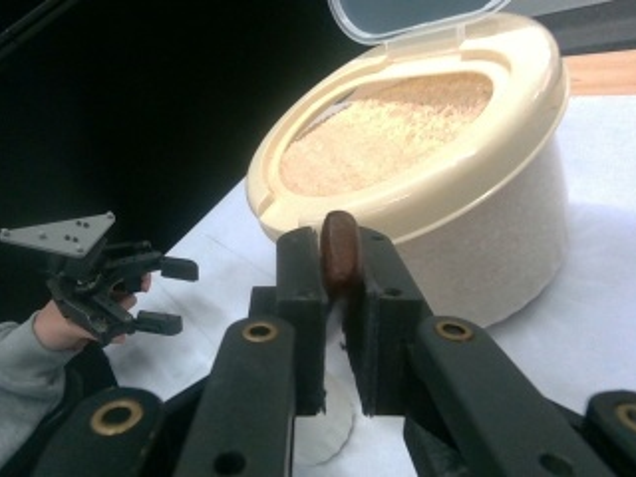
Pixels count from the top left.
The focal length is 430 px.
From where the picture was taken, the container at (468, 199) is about 20.3 cm away.
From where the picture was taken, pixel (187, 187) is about 126.1 cm away.
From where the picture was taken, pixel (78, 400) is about 48.4 cm away.
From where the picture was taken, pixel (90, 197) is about 110.4 cm away.
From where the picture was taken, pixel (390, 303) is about 7.8 cm away.
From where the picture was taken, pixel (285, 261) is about 9.4 cm away.
